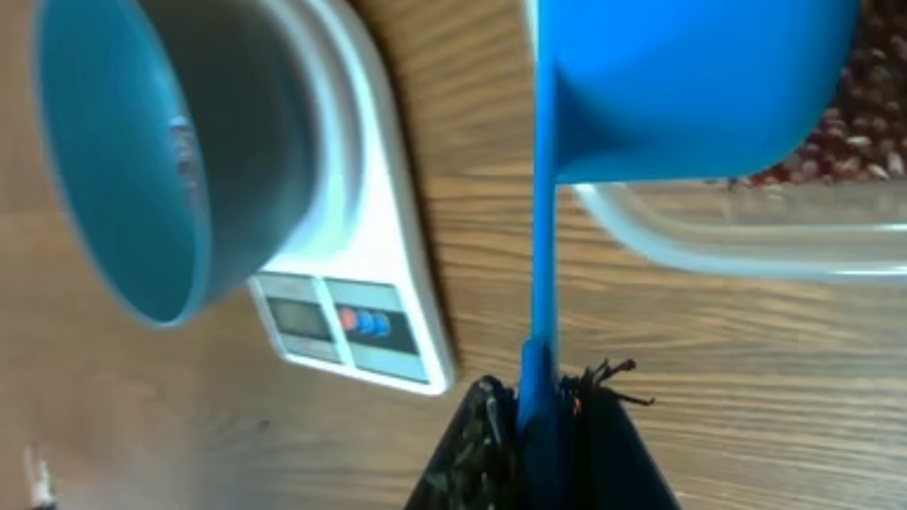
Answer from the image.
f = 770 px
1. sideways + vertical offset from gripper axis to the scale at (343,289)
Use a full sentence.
The in-plane displacement from the gripper axis to the scale at (343,289) amounts to 4.6 inches left and 6.4 inches down.
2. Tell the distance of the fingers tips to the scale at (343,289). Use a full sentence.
The gap from the gripper tips to the scale is around 12.7 inches.
